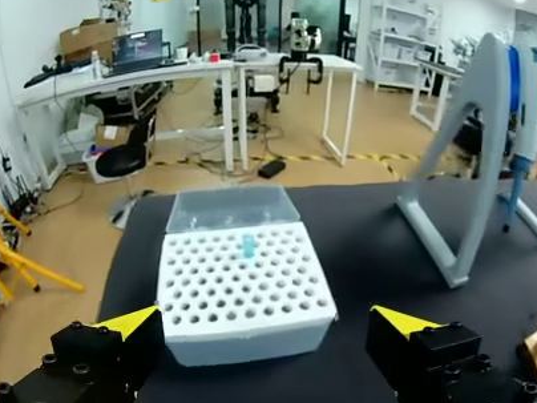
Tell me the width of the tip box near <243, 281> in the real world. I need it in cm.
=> 13.2 cm
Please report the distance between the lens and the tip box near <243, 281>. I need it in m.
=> 0.210 m
